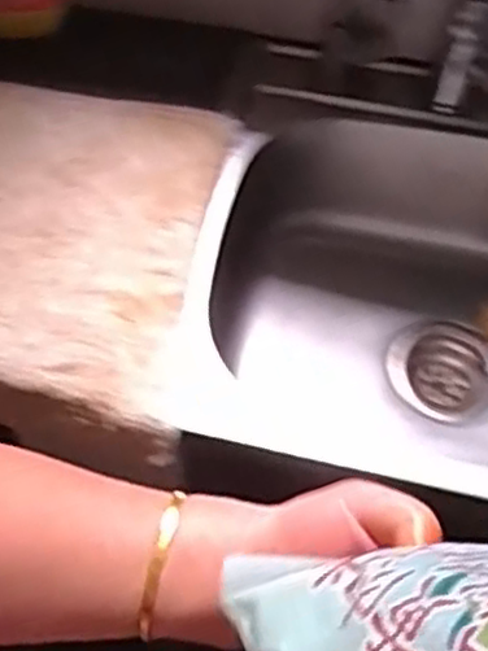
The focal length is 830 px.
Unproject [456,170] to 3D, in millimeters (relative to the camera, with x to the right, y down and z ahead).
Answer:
(203, -149, 790)

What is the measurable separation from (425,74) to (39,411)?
0.47 metres

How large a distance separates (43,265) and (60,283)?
21mm

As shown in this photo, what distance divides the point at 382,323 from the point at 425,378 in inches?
2.66

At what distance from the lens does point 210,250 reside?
68.5cm

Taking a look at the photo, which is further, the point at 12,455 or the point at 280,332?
the point at 280,332

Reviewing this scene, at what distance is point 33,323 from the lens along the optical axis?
627 mm

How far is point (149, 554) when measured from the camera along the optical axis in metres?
0.40

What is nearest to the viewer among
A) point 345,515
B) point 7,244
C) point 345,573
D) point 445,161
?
point 345,573

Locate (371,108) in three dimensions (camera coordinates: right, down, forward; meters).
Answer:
(0.123, -0.209, 0.785)

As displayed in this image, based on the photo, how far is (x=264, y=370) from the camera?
0.82m

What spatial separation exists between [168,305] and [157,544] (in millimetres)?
269

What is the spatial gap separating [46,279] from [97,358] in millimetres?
83

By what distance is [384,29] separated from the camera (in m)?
0.74

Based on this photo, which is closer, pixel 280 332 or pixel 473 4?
pixel 473 4

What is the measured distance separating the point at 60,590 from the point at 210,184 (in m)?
0.40

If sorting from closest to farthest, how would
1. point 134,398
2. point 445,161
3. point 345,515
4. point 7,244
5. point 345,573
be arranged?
point 345,573, point 345,515, point 134,398, point 7,244, point 445,161

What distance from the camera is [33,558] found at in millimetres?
385

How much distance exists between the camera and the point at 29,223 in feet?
2.21

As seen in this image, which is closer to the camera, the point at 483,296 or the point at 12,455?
the point at 12,455

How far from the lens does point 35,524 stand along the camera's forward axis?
0.39 metres

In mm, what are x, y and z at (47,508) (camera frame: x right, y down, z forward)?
(-90, 82, 391)

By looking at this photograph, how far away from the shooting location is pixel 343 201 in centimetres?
82.2
